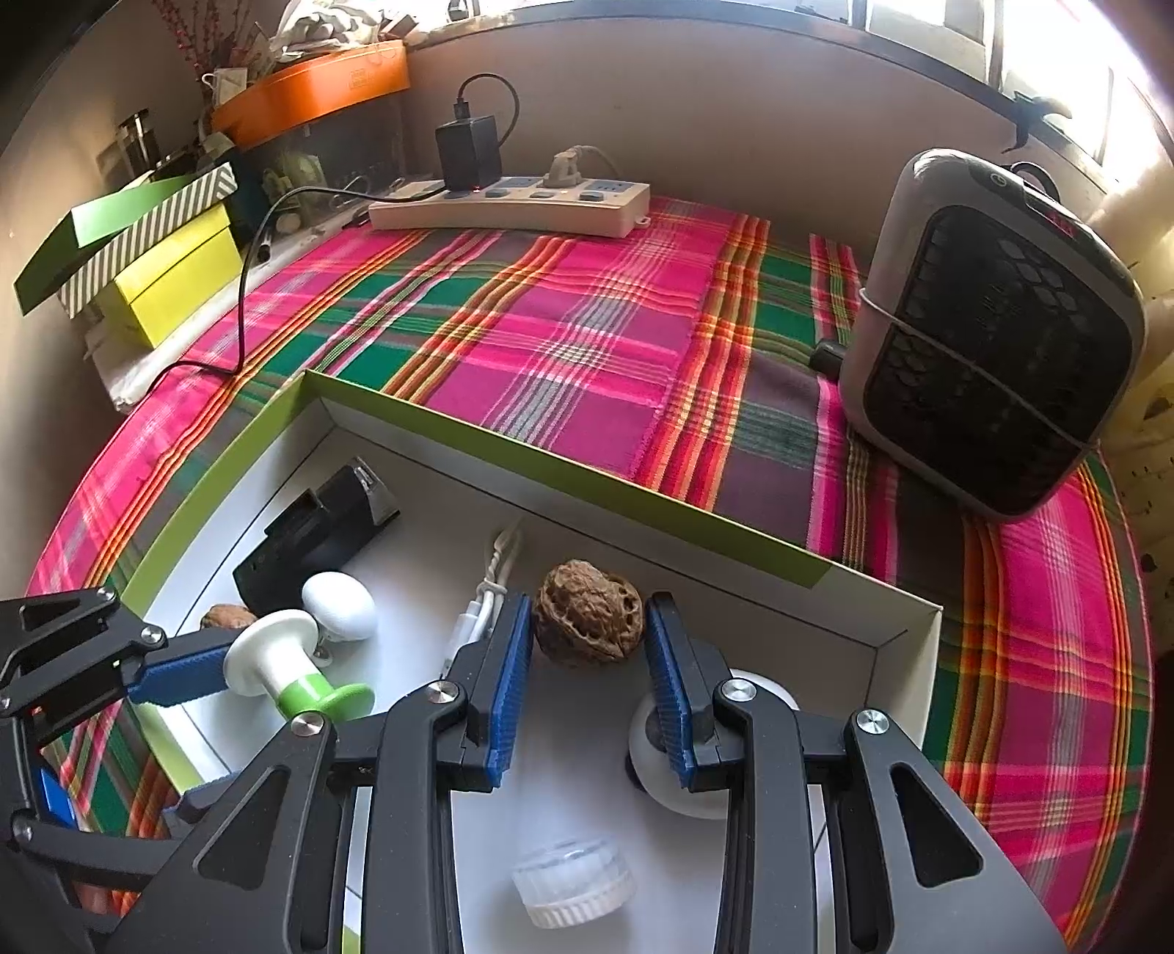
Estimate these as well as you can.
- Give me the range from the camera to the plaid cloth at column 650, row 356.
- The camera is 20.5 cm from the plaid cloth at column 650, row 356.
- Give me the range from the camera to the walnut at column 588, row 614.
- The camera is 10.4 cm from the walnut at column 588, row 614.
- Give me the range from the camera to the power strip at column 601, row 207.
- The camera is 27.3 cm from the power strip at column 601, row 207.
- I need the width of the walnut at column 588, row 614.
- Something like 2.7 cm.
